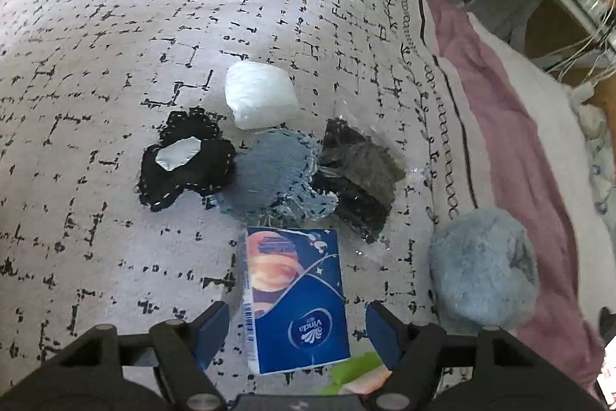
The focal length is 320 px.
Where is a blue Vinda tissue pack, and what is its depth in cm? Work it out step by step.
Position in the image: (296, 301)
Opposite edges: (284, 229), (300, 369)
Size in pixels = √((300 - 284)² + (369 - 229)²) = 141 px
Physical size ≈ 6.8 cm
Distance from the camera = focal length × physical size / size in pixels = 320 × 6.8 / 141 = 15.4 cm
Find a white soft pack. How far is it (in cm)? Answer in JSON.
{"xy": [259, 95], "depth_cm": 18.6}
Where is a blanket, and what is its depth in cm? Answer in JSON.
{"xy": [86, 71], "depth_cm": 18.8}
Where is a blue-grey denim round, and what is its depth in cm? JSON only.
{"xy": [270, 169], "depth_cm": 16.9}
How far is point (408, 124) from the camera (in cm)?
25.9
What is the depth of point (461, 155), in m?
0.276
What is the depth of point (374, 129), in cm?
24.3
